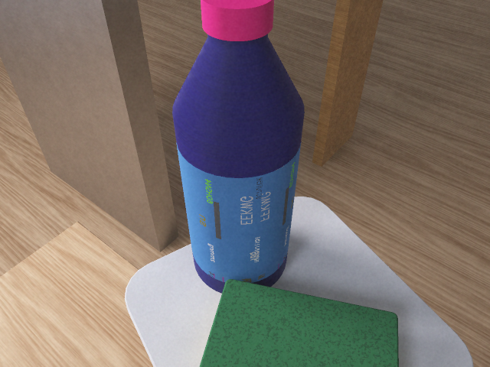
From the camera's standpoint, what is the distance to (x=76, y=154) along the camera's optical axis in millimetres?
1557

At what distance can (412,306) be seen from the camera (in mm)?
272

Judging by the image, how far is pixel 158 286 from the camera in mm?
282

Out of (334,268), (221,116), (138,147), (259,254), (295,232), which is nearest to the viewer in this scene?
(221,116)

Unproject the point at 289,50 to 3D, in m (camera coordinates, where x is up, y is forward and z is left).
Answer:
(0.832, 2.663, -0.274)

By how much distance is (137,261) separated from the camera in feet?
5.08

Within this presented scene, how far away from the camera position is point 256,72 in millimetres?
180

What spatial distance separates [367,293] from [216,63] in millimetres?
182

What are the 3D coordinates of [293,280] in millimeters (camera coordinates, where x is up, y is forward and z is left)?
(-65, 285, -32)

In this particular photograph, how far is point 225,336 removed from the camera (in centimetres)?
23.2

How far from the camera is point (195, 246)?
262 millimetres

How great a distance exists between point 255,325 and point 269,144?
0.11 m

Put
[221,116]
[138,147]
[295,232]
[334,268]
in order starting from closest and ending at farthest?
1. [221,116]
2. [334,268]
3. [295,232]
4. [138,147]

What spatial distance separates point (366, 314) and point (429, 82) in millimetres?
2447

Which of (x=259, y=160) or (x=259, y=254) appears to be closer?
(x=259, y=160)

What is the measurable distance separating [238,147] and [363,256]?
155 millimetres

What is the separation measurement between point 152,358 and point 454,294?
1456mm

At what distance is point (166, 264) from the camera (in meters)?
0.29

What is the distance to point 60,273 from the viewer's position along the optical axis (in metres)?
0.61

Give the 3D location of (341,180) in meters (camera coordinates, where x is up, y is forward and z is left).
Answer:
(0.012, 1.844, -0.414)

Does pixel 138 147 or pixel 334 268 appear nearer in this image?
pixel 334 268

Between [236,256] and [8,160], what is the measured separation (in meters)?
2.00
